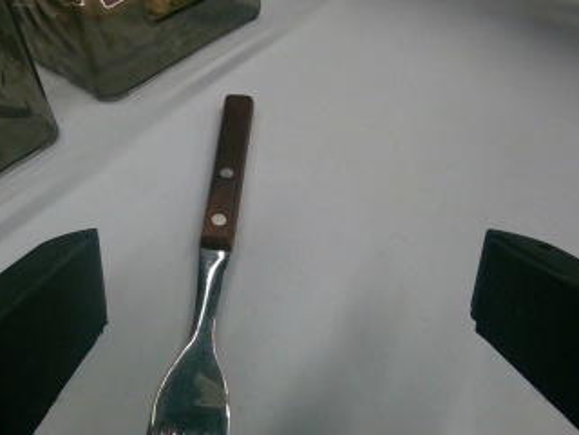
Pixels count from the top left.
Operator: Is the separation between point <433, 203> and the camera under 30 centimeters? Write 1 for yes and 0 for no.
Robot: 1
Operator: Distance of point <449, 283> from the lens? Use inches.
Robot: From the lens, point <449, 283> is about 6.6 inches away.
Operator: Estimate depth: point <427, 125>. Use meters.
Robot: The camera is separated from point <427, 125> by 0.232 meters.
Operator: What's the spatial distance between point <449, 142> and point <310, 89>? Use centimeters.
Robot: The Euclidean distance from point <449, 142> to point <310, 89> measures 8.5 centimeters.
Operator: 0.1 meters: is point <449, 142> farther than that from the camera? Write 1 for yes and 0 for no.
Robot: 1
